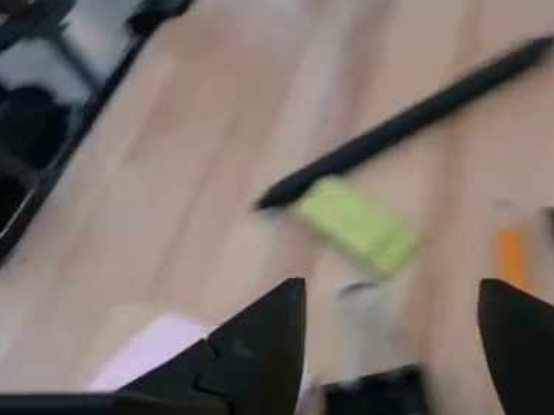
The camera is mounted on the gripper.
Query: If the image were cropped to keep only x < width / 2, would the binder clip at (370, 402) be cut out?
Result: yes
Query: To retreat from the binder clip at (370, 402), should a gripper at the image's centre head left or right in the picture?
Result: left
